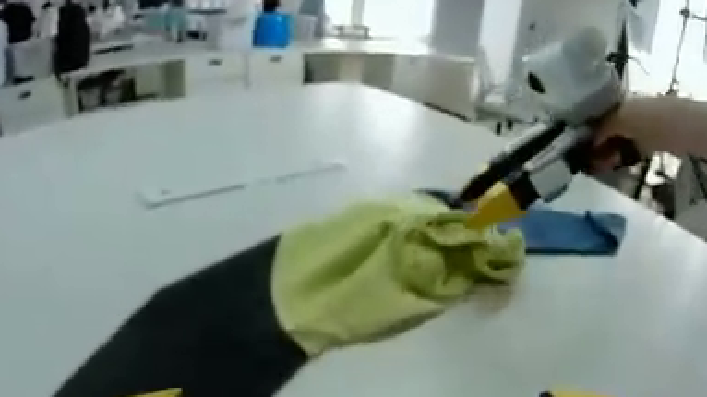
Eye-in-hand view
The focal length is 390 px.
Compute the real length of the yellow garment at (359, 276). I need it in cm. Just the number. 19
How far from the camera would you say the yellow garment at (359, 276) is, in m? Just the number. 0.33
